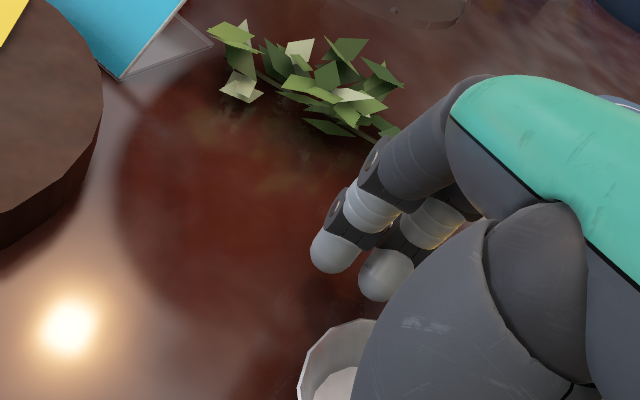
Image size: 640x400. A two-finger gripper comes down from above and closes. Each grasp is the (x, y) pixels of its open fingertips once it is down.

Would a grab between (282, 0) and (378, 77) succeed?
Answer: No

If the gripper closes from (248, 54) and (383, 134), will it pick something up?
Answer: No

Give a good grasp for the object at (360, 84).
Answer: [[276, 42], [394, 128]]

